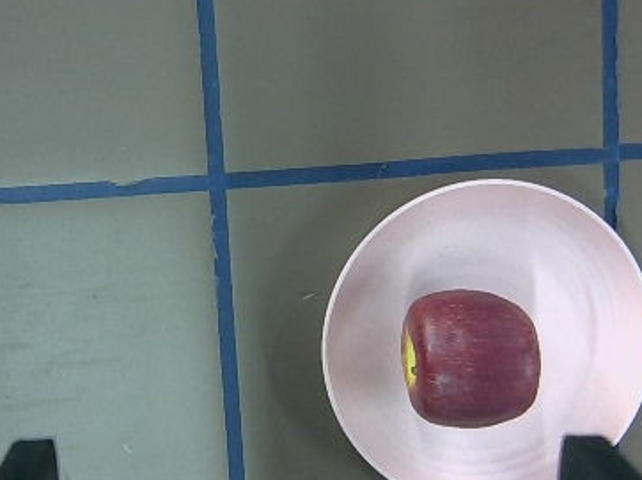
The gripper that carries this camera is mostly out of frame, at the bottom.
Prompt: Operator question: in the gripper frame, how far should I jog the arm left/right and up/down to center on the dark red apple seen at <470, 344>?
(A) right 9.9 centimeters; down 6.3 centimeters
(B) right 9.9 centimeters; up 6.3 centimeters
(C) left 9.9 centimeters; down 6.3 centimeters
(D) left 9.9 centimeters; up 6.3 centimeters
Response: A

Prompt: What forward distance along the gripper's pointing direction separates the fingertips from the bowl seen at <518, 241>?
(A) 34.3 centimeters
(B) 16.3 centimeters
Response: A

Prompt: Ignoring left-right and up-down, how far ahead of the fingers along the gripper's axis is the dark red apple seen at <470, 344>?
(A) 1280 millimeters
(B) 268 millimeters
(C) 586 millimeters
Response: B

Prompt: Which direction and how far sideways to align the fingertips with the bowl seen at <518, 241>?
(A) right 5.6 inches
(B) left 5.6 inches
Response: A

